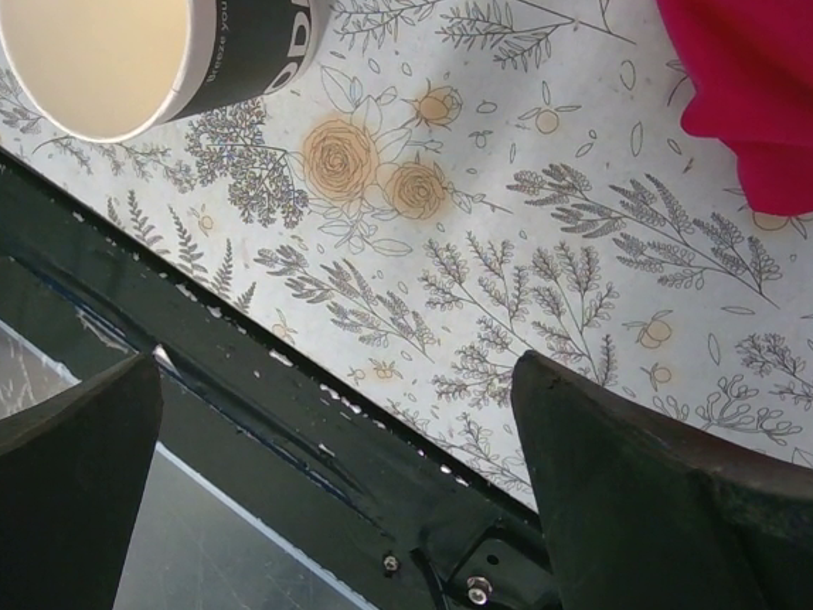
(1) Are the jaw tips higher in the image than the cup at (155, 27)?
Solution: nope
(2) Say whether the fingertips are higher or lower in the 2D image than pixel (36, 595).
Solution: higher
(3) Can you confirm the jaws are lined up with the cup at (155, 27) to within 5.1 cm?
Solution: nope
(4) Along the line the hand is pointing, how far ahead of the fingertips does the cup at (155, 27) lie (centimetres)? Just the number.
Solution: 10.9
